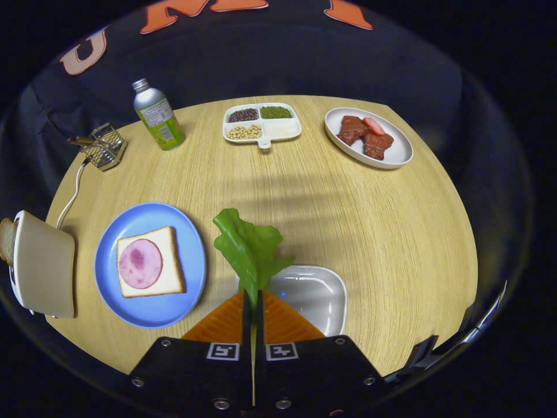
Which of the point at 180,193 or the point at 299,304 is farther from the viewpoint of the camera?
the point at 180,193

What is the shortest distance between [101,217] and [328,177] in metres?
0.45

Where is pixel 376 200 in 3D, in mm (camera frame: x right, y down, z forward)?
(165, -18, 288)

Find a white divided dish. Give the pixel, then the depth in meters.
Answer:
[261, 123], 0.353 meters

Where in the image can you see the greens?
[249,247]

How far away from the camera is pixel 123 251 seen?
20.0 cm

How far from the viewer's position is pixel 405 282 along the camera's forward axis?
0.22 metres

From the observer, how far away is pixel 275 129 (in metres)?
0.35

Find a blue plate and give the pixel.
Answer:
[150, 313]

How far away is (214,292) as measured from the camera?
0.696 ft

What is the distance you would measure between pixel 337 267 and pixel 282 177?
0.581 ft

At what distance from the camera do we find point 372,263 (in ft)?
0.77

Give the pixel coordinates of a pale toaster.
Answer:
(44, 266)

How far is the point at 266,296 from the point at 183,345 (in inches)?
3.20

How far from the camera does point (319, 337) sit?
0.248ft

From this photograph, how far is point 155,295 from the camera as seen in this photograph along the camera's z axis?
18.4 cm

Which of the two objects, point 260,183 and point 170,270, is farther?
point 260,183

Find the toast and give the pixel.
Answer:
(6,239)

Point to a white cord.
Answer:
(77, 183)

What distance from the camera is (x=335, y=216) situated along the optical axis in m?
0.27

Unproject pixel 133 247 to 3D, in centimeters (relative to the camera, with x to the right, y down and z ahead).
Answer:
(-20.1, 6.0, 20.5)

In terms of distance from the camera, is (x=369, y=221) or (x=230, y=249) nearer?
(x=230, y=249)
